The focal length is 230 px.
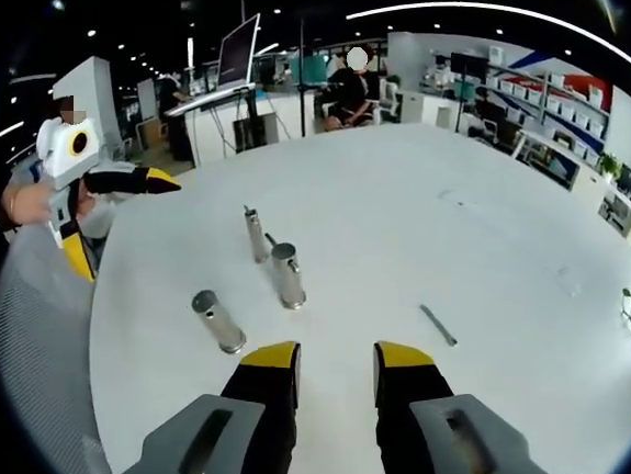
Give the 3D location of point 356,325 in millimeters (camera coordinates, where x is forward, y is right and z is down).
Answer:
(194, 36, 78)

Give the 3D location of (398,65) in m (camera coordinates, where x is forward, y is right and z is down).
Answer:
(3.807, 1.756, -3.739)

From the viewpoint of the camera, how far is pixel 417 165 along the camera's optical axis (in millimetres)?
474

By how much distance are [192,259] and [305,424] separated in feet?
0.757

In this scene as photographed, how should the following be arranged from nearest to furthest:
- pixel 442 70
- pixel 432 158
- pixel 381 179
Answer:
pixel 381 179 → pixel 432 158 → pixel 442 70

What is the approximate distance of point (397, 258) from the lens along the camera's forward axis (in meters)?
0.255

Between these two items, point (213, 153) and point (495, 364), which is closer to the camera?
point (495, 364)

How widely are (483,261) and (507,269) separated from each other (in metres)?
0.040

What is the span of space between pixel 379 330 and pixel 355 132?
2.165 ft

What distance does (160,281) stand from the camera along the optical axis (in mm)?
239

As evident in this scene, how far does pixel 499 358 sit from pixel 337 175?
39.1cm

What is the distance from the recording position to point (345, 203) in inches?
13.80

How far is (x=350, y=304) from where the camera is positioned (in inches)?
8.36

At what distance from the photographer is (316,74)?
1.458 meters

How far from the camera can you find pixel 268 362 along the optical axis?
86 millimetres

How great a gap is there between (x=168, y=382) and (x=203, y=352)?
48mm

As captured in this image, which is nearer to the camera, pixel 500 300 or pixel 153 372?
pixel 153 372

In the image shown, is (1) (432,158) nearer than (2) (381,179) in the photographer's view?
No

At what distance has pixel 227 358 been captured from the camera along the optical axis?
171 mm

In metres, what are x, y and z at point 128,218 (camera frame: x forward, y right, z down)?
(0.365, -0.383, -0.039)

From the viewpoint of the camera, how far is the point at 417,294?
214 millimetres

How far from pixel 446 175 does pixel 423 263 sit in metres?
0.296

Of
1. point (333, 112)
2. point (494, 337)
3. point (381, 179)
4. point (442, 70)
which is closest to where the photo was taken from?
point (494, 337)
